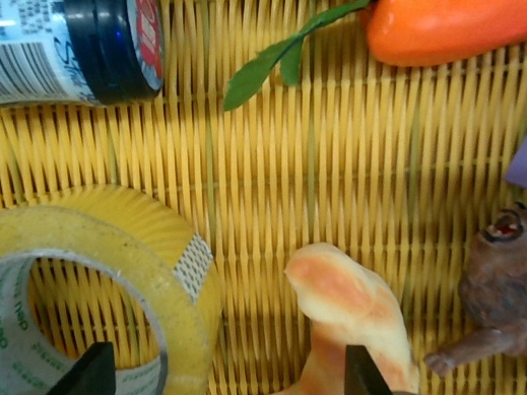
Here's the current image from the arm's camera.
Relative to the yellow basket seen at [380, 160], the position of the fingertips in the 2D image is lower.
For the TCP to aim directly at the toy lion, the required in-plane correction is 0.107 m to the right and 0.030 m up.
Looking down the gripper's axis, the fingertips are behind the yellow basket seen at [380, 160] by 0.016 m.
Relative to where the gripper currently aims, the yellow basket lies 0.064 m to the right and 0.080 m up.
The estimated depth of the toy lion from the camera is 0.149 m.
